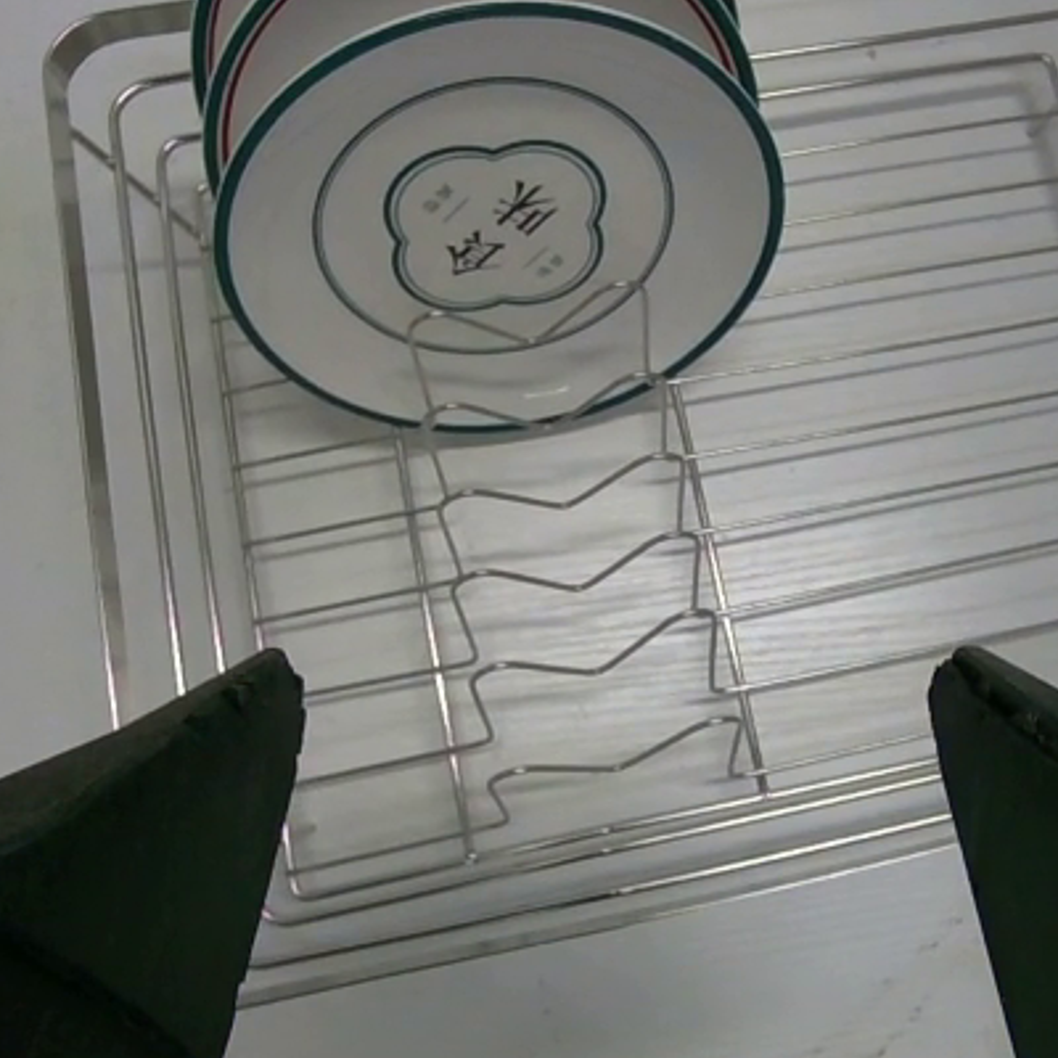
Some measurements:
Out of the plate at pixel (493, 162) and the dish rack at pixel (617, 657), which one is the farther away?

The dish rack lies farther out.

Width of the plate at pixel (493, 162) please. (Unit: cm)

It measures about 17.3 centimetres.

